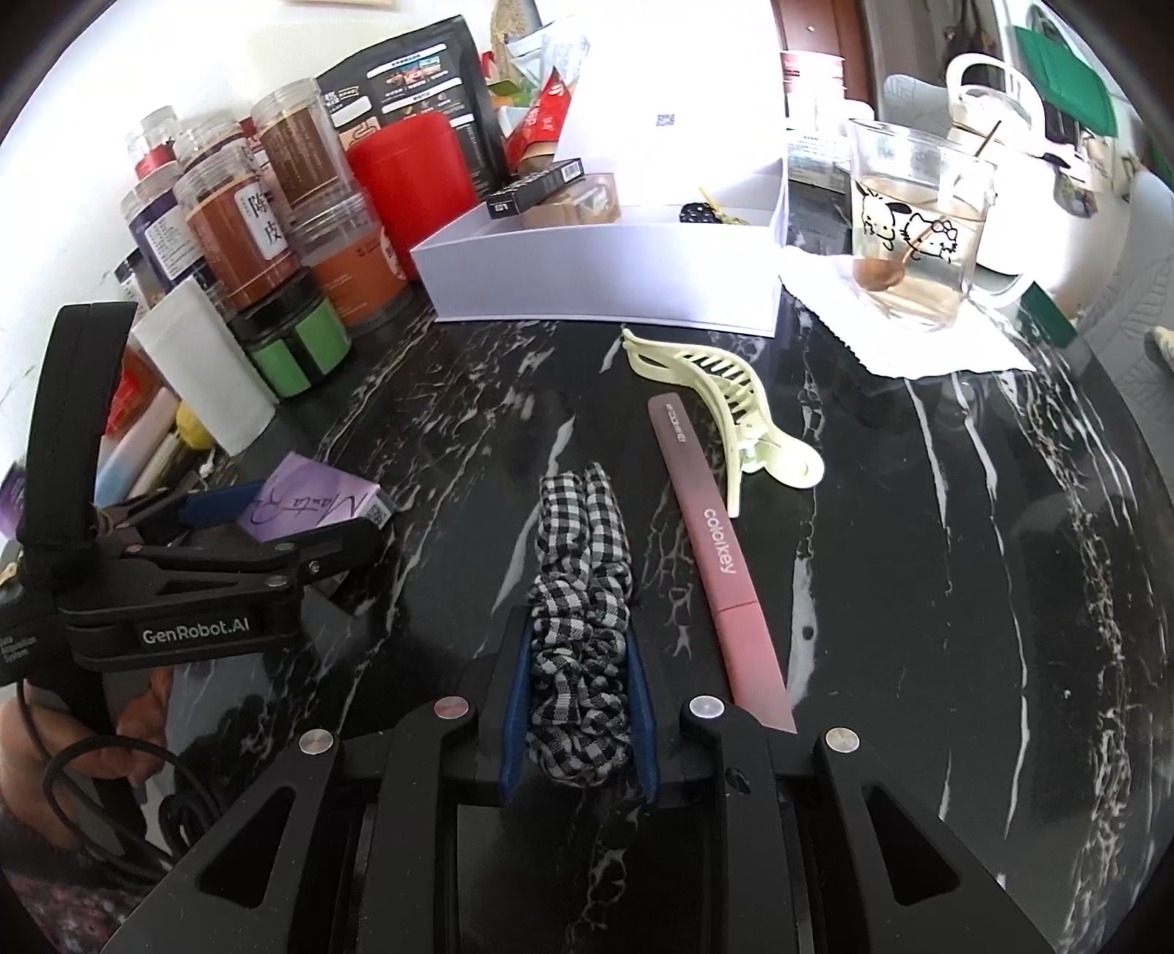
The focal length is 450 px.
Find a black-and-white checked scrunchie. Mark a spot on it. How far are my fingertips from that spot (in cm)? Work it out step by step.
Where the fingertips would meet: pixel (580, 625), depth ≈ 12.9 cm
Black-and-white checked scrunchie: pixel (580, 743), depth ≈ 9.2 cm
Forward = object depth - fingertip depth = 9.2 - 12.9 = -3.7 cm
Right of the fingertips ≈ 0.0 cm
Down from the fingertips ≈ 1.8 cm
Straight-line distance = sqrt(forward^2 + right^2 + down^2) = sqrt((-3.7)^2 + 0.0^2 + 1.8^2) = 4.1 cm
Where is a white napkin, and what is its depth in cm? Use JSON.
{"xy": [890, 349], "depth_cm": 17.7}
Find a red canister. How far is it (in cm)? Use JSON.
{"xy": [413, 170], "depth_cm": 28.0}
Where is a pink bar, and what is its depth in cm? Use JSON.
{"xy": [748, 650], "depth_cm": 10.6}
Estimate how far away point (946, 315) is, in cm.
16.9
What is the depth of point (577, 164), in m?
0.307
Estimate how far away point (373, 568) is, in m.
0.168
